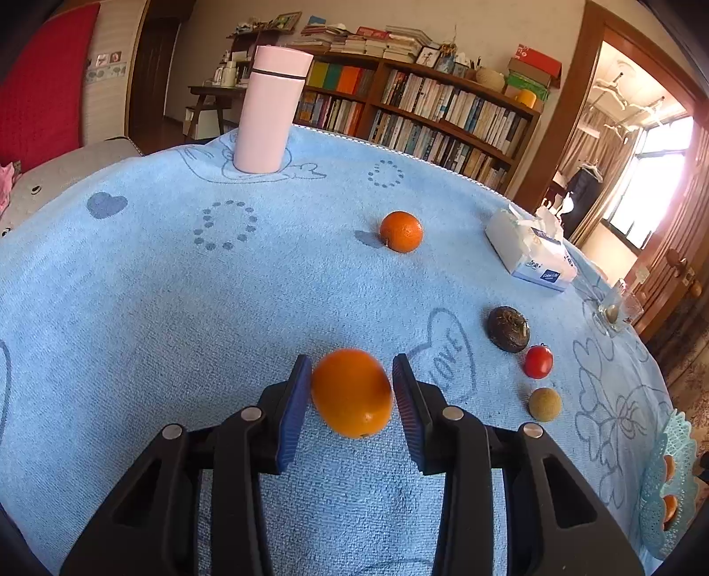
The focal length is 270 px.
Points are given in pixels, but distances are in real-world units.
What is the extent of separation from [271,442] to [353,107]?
1647 mm

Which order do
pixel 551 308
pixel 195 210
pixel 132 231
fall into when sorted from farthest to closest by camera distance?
1. pixel 551 308
2. pixel 195 210
3. pixel 132 231

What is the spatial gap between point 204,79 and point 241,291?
3.511 metres

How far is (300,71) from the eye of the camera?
0.218m

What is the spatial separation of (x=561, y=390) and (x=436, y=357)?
137mm

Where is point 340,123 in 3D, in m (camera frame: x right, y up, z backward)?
(-0.069, 1.001, -1.401)

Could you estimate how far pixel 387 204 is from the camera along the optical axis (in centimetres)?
30.6

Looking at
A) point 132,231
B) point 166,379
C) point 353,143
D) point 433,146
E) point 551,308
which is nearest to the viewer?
point 166,379

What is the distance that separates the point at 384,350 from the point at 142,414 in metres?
0.140

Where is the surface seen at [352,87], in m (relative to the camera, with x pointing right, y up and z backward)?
(0.002, 1.194, -1.260)

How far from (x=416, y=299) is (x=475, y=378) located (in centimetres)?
7.3

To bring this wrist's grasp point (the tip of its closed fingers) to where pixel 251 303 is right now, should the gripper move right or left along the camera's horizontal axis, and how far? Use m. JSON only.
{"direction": "left", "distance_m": 0.059}

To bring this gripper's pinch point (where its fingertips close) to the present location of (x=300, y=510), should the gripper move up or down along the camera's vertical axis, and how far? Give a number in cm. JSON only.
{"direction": "down", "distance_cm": 5.9}

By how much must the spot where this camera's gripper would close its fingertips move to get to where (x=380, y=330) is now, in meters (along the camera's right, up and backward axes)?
(0.019, 0.010, -0.042)

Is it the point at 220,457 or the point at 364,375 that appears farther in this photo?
the point at 364,375

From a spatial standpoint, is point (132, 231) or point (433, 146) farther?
point (433, 146)

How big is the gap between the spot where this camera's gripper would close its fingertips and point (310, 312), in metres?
0.049

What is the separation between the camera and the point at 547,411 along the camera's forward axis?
143 mm

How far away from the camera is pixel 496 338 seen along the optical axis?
0.192 m

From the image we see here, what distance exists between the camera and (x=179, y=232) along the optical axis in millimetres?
165

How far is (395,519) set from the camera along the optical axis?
0.305 feet

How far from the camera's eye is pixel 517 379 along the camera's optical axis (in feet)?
0.575

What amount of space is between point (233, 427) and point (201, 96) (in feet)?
9.717

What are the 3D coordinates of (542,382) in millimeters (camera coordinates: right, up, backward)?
(160, -75, -179)

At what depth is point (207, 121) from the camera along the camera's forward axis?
2.137m

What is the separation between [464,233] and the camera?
0.316 meters

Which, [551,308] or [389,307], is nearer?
[389,307]
